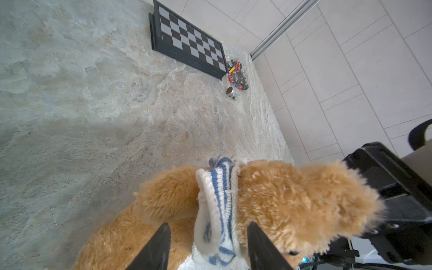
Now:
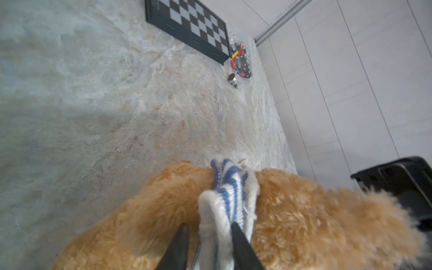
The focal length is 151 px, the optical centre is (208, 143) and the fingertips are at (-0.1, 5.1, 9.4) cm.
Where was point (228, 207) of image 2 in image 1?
[216, 182]
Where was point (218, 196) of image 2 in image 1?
[208, 173]
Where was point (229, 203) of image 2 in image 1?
[216, 179]
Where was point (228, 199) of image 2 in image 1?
[216, 176]
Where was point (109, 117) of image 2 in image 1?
[124, 132]
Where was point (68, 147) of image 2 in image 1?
[92, 158]
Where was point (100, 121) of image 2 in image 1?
[117, 136]
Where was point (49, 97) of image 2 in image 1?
[77, 118]
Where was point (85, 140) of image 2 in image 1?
[105, 151]
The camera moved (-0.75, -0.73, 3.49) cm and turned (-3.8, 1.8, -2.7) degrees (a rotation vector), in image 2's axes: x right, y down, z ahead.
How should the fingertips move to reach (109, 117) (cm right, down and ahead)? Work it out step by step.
Same point in image 1: (124, 132)
Lens distortion: small
Without the rotation = (124, 132) rotated by (3.8, -1.8, 2.7) degrees = (118, 117)
Parallax in x = 118 - 109 = 9 px, too small to triangulate
Estimated depth ≈ 23.3 cm
Right of the camera ≈ -15.3 cm
Down from the camera ≈ -3.8 cm
From the fingertips = (right, down, depth) - fingertips = (-15.3, -3.8, 23.3) - (-0.1, 5.1, 9.4) = (-15.2, -8.9, 13.9) cm
If I closed now, would that point be between the fingertips? no
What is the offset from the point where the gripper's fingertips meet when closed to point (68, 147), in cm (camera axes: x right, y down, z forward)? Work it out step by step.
Same point in image 1: (92, 158)
Lens distortion: small
Without the rotation = (92, 158) rotated by (3.8, -1.8, 2.7) degrees = (84, 142)
Parallax in x = 84 - 68 = 16 px
Pixels from centre = 84 - 208 = -124 px
Depth = (focal length * move right - pixels from centre * move ahead) / parallax = (151 * (-0.75) - (-124) * 3.49) / 16 = (-113.25 - (-432.76)) / 16 = 319.51 / 16 = 20.0 cm
Right of the camera = (x - centre x) * depth / focal length = (68 - 208) * 20.0 / 151 = -18.5 cm
Down from the camera = (y - centre y) * depth / focal length = (147 - 143) * 20.0 / 151 = 0.5 cm
From the fingertips = (right, down, depth) - fingertips = (-18.5, 0.5, 20.0) - (-0.1, 5.1, 9.4) = (-18.4, -4.6, 10.6) cm
If I closed now, would that point be between the fingertips? no
